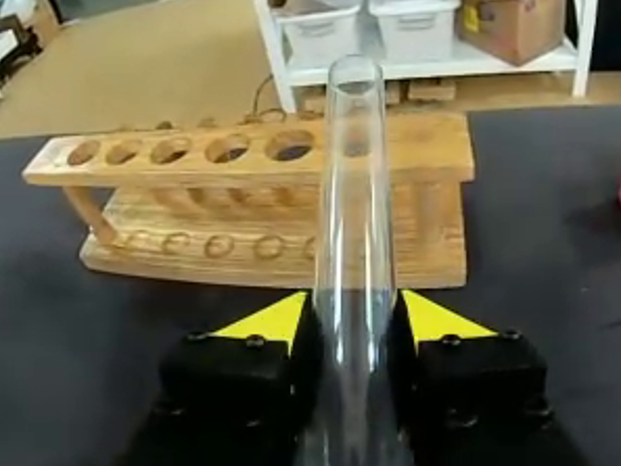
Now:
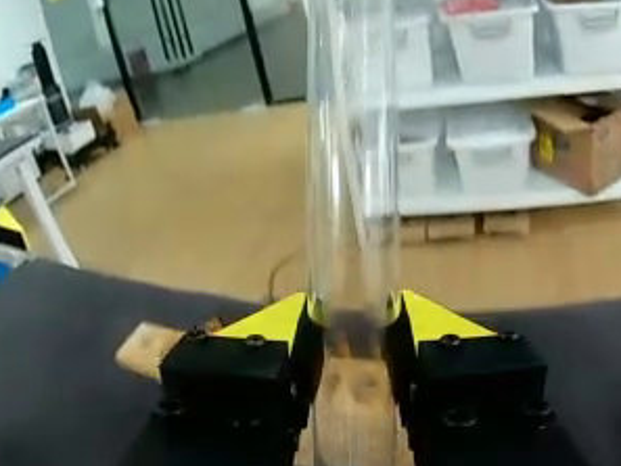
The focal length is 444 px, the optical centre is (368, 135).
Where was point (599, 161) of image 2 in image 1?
[525, 33]
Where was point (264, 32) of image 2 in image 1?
out of view
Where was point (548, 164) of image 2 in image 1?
[473, 33]
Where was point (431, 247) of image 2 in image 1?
hidden
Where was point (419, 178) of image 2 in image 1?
[341, 46]
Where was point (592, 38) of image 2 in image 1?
out of view
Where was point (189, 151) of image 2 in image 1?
[111, 46]
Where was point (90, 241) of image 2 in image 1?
hidden
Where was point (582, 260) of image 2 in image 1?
hidden
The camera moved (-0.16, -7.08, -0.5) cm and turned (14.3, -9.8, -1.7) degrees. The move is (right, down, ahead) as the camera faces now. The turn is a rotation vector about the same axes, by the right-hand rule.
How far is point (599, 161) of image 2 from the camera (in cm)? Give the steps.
Match in image 1: (525, 33)
Lens distortion: too large to triangulate
Estimated depth ≈ 134.2 cm
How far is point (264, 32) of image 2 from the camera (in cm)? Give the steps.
Match in image 1: out of view, so can't triangulate
Estimated depth ≈ 339.9 cm
